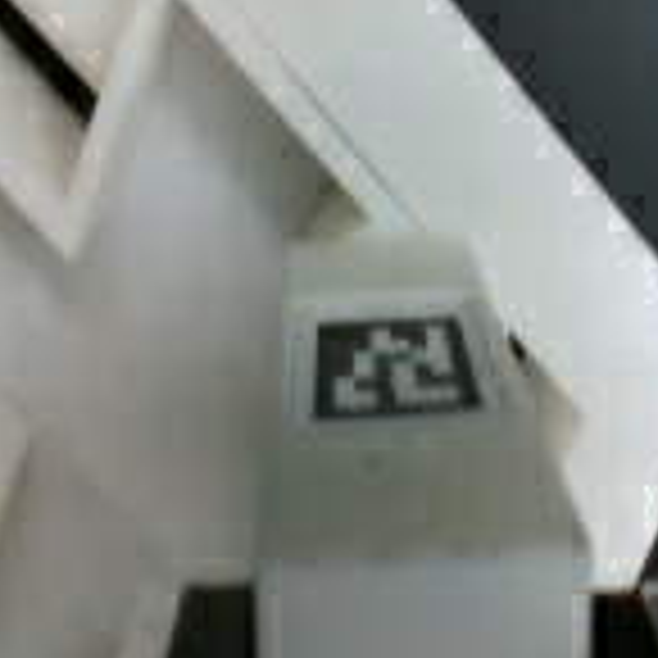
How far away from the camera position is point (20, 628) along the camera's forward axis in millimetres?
162

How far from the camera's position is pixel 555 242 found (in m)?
0.12

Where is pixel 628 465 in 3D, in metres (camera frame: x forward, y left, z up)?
(0.131, -0.055, -0.014)

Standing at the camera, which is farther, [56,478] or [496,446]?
[56,478]

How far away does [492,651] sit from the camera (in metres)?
0.07

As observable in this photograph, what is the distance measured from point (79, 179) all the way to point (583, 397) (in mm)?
90

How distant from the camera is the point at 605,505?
0.433ft

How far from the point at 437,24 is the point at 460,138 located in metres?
0.01

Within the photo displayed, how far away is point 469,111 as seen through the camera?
118mm

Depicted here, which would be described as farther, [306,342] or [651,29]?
[651,29]

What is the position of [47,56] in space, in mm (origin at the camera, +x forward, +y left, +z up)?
(145, 56, 31)

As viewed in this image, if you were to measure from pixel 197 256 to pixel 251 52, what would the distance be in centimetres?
4.0

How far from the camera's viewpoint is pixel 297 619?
6.6cm

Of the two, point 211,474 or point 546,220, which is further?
point 211,474

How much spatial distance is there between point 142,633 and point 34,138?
0.223 feet

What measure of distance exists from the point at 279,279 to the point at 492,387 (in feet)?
0.25

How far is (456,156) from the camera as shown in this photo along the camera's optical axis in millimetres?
119

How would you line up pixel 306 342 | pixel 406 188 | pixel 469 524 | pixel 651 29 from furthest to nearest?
1. pixel 651 29
2. pixel 406 188
3. pixel 306 342
4. pixel 469 524

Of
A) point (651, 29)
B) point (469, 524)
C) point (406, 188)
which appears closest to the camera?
point (469, 524)

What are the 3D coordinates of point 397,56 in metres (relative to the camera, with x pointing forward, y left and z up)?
(0.116, -0.011, 0.025)

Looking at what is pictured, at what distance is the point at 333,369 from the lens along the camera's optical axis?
0.275ft

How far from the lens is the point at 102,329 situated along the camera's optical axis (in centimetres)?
15.2

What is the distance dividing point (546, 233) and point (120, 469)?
0.09m
